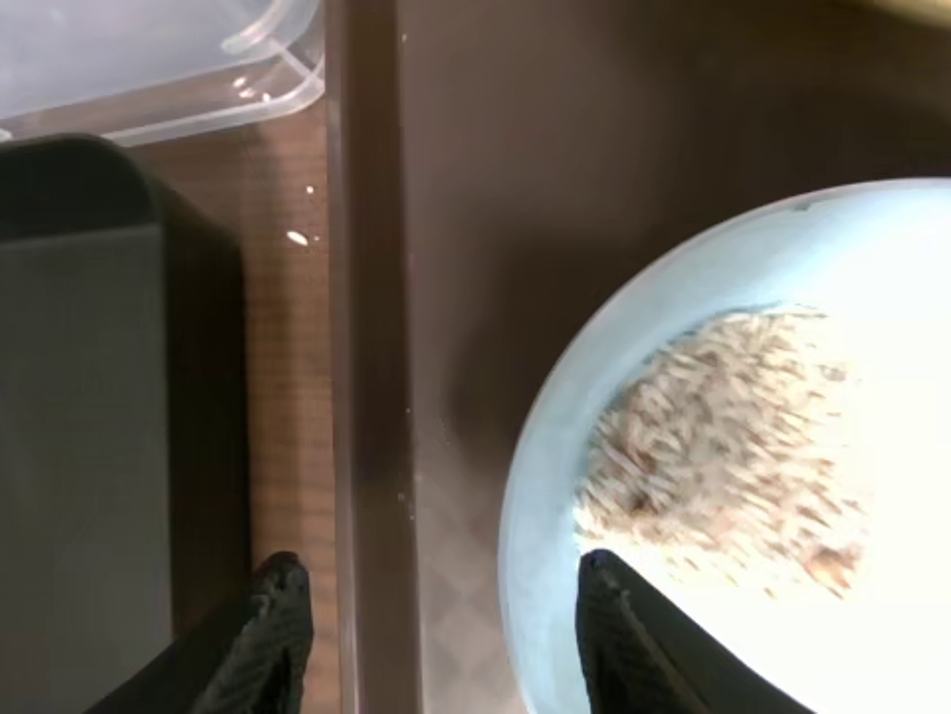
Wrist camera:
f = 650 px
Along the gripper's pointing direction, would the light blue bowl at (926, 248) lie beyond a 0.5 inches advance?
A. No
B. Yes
B
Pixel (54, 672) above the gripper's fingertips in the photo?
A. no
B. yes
A
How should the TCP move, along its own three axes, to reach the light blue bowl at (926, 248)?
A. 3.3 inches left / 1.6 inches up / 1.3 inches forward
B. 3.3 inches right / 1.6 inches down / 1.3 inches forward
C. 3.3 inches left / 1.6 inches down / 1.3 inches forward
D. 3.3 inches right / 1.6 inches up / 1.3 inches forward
D
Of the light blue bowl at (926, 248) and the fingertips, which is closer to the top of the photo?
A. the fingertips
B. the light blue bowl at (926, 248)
B
